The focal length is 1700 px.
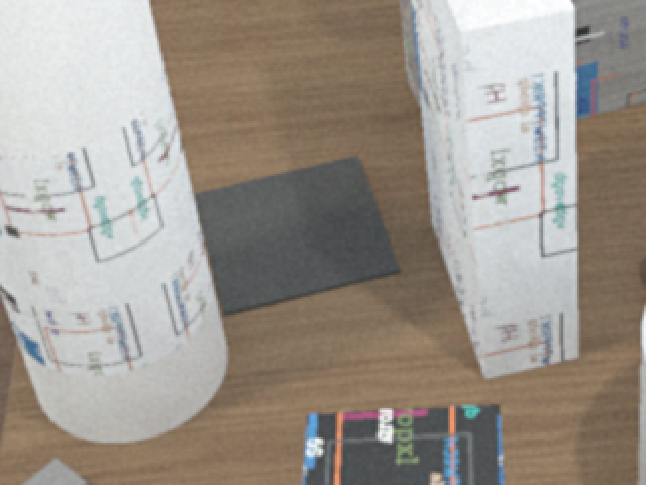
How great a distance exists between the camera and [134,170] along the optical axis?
589 millimetres

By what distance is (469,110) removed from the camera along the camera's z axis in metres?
0.575

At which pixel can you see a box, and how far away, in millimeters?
[497,114], 579 millimeters

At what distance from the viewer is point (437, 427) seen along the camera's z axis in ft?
1.866

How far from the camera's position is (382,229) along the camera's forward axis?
2.420 ft

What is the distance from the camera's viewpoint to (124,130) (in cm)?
57.6
